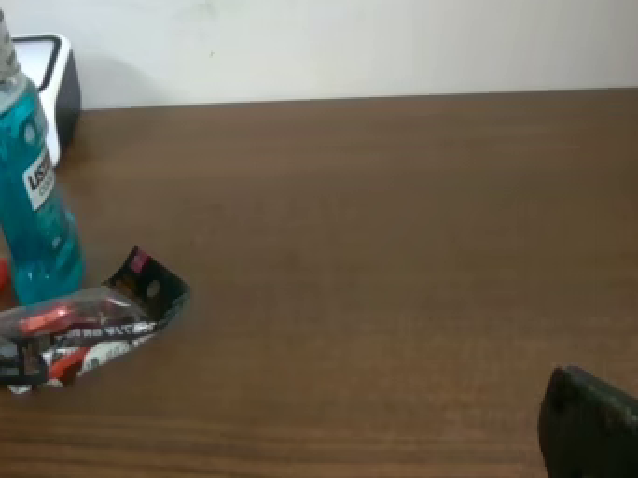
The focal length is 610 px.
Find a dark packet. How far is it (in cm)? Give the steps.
Position in the image: (45, 342)
Edge pixels: (56, 299), (89, 370)
Span in pixels = √((89 - 56)² + (370 - 299)²) = 78 px
Actual span ≈ 4.1 cm
Depth = focal length · actual span / span in pixels = 610 · 4.1 / 78 = 32.1 cm
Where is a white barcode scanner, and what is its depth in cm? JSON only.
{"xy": [45, 51], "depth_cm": 55.5}
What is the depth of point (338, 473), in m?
0.26
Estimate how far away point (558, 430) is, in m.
0.09
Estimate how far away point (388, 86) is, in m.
0.61
